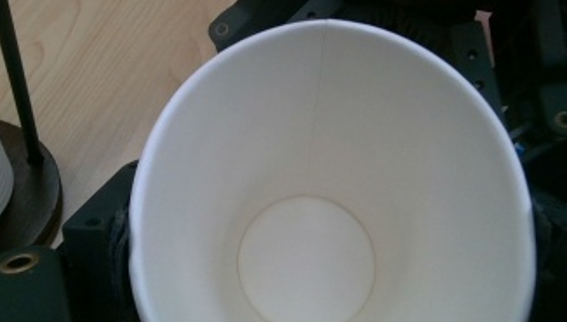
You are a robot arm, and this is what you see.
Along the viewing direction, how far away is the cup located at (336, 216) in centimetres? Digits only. 11.8
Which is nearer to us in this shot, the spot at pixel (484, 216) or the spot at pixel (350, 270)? spot at pixel (484, 216)
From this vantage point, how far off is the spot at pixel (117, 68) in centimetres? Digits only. 28.4
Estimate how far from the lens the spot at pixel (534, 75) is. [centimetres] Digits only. 12.0
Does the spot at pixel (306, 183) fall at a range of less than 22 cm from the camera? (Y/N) Y
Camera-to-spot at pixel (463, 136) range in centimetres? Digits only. 7.8
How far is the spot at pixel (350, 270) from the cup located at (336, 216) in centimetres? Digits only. 1.7
